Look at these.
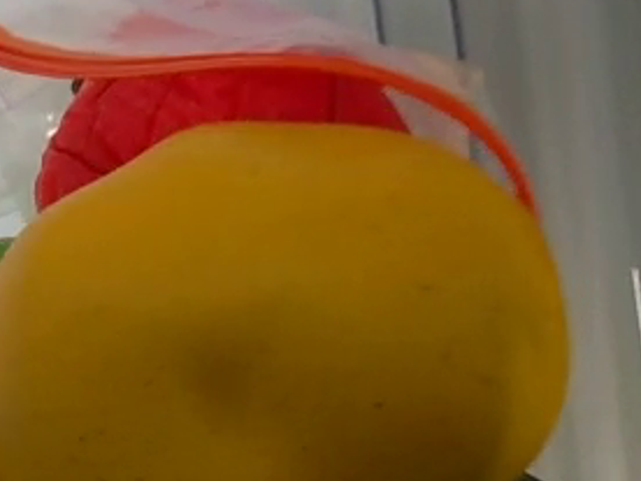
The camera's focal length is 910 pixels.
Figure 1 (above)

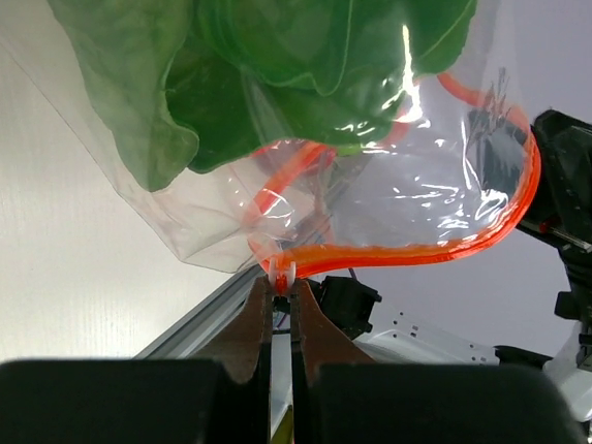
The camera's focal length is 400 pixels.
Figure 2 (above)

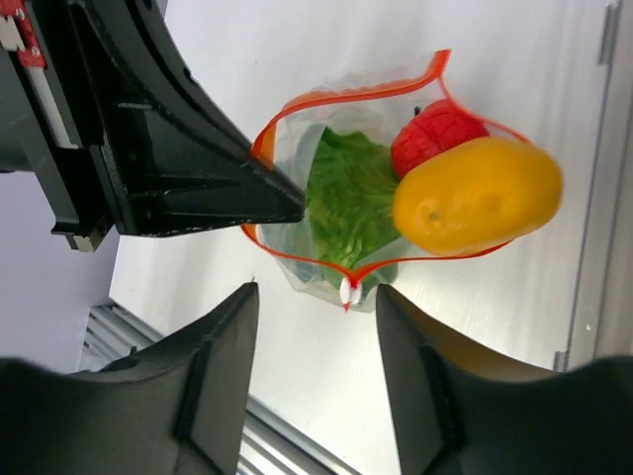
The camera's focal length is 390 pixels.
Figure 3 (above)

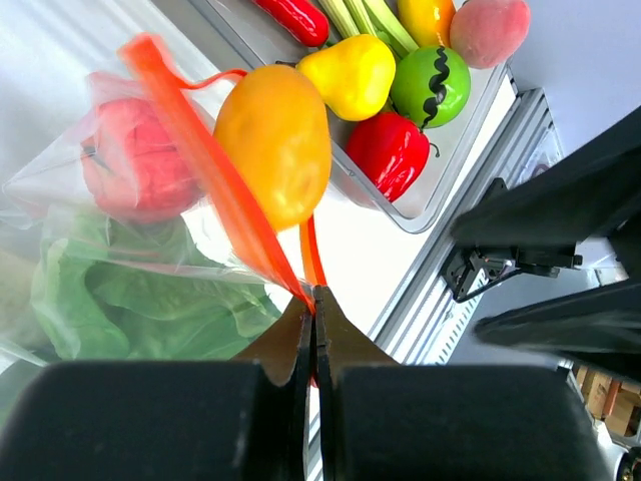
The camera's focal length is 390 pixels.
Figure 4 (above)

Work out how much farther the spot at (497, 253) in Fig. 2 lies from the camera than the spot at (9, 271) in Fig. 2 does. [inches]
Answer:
23.6 in.
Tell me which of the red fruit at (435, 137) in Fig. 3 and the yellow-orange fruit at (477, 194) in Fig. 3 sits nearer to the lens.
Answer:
The yellow-orange fruit.
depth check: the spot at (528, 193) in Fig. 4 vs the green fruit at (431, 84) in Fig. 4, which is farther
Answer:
The green fruit at (431, 84) in Fig. 4.
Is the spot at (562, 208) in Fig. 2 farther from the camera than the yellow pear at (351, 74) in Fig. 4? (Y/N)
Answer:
N.
